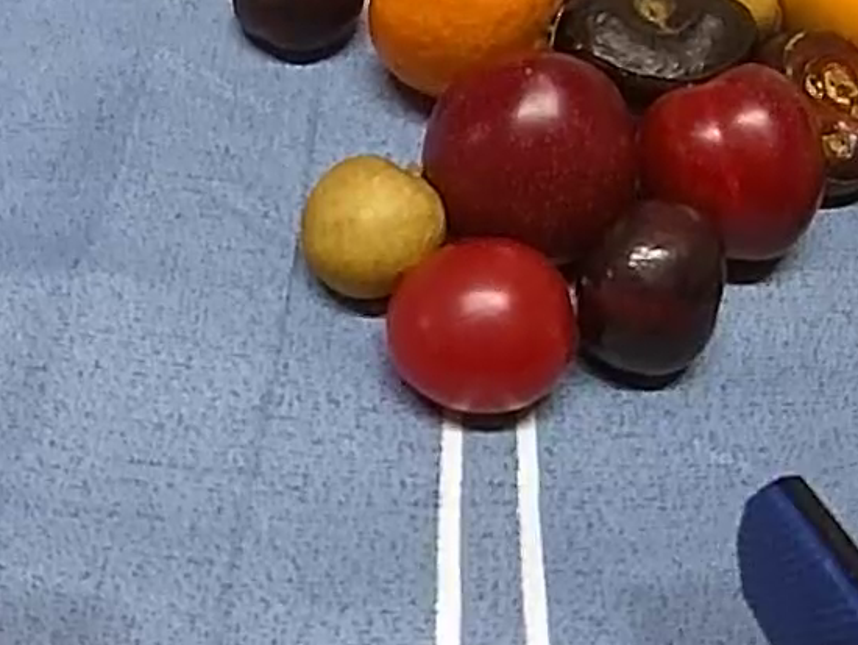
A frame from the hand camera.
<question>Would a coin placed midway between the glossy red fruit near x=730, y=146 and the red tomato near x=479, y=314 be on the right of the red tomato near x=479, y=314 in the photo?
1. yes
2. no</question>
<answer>1</answer>
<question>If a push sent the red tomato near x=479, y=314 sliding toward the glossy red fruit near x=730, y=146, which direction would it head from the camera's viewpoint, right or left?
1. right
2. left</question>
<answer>1</answer>
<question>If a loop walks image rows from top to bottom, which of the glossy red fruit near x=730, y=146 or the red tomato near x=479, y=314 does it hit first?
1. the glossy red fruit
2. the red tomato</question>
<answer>1</answer>
